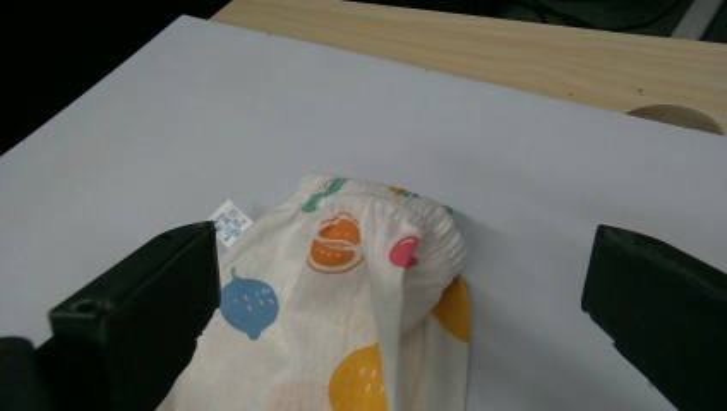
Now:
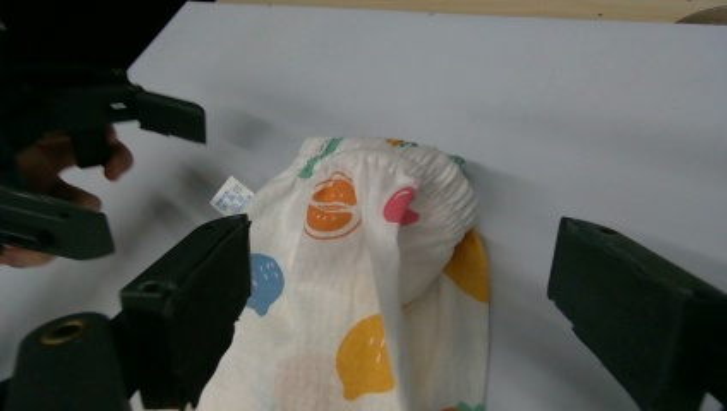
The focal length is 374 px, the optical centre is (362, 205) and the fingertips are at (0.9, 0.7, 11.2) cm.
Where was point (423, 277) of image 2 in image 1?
[414, 315]
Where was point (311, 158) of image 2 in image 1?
[314, 194]
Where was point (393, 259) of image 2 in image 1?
[397, 299]
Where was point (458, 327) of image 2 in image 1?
[441, 364]
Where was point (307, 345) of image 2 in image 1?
[302, 371]
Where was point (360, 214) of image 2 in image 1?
[364, 254]
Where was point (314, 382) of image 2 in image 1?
[306, 408]
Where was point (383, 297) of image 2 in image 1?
[383, 331]
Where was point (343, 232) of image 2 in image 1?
[345, 268]
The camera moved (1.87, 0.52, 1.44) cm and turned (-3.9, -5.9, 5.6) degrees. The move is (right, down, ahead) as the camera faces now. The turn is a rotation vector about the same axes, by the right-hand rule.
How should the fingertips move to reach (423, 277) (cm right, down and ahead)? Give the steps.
Match in image 1: (414, 315)
Lens distortion: small
Corrected for the turn = (414, 315) rotated by (3.9, 5.9, -5.6) degrees = (462, 282)
Parallax in x = 462 - 423 = 39 px
Pixels from centre = 462 - 362 = 100 px
Depth = (focal length * move right - pixels from centre * move ahead) / parallax = (374 * 1.87 - 100 * 1.44) / 39 = (699.38 - 144) / 39 = 555.38 / 39 = 14.2 cm
Right of the camera = (x - centre x) * depth / focal length = (423 - 362) * 14.2 / 374 = 2.3 cm
Down from the camera = (y - centre y) * depth / focal length = (277 - 205) * 14.2 / 374 = 2.7 cm
Offset = (right, down, depth) - fingertips = (2.3, 2.7, 14.2) - (0.9, 0.7, 11.2) = (1.4, 2.0, 3.0) cm
Between the fingers? no
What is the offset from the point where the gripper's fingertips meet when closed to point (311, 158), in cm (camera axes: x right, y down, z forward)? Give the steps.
Match in image 1: (314, 194)
Lens distortion: small
Corrected for the turn = (314, 194) rotated by (3.9, 5.9, -5.6) degrees = (351, 171)
Parallax in x = 351 - 311 = 40 px
Pixels from centre = 351 - 362 = -11 px
Depth = (focal length * move right - pixels from centre * move ahead) / parallax = (374 * 1.87 - (-11) * 1.44) / 40 = (699.38 - (-15.84)) / 40 = 715.22 / 40 = 17.9 cm
Right of the camera = (x - centre x) * depth / focal length = (311 - 362) * 17.9 / 374 = -2.4 cm
Down from the camera = (y - centre y) * depth / focal length = (158 - 205) * 17.9 / 374 = -2.2 cm
Offset = (right, down, depth) - fingertips = (-2.4, -2.2, 17.9) - (0.9, 0.7, 11.2) = (-3.3, -2.9, 6.7) cm
Between the fingers? no
